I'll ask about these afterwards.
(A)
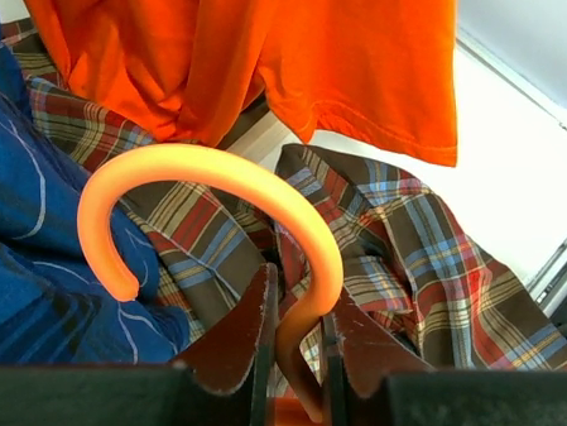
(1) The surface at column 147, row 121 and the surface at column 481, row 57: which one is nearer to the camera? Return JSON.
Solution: {"answer": "surface at column 147, row 121"}
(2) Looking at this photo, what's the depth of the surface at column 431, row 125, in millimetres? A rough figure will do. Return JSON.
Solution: {"answer_mm": 317}
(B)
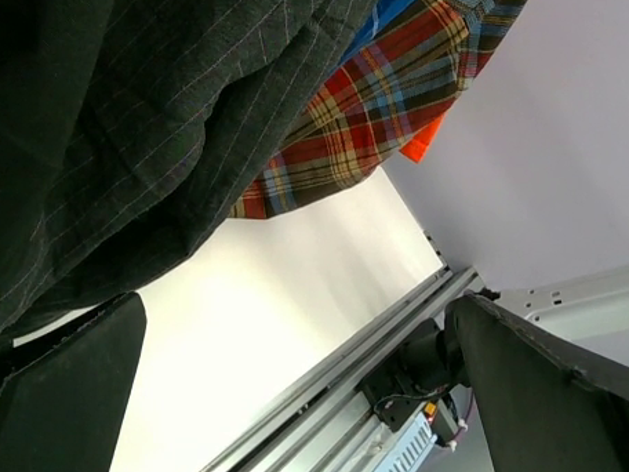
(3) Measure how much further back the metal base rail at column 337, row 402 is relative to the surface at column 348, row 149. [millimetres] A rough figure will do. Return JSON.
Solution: {"answer_mm": 165}
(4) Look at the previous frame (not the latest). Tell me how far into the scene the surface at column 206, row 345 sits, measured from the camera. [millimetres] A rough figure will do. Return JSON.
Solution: {"answer_mm": 87}
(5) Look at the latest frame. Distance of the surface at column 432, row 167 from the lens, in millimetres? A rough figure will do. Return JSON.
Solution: {"answer_mm": 934}
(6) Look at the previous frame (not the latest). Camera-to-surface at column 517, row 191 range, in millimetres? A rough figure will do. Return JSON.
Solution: {"answer_mm": 570}
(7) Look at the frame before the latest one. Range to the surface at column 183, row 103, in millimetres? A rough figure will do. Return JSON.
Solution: {"answer_mm": 484}
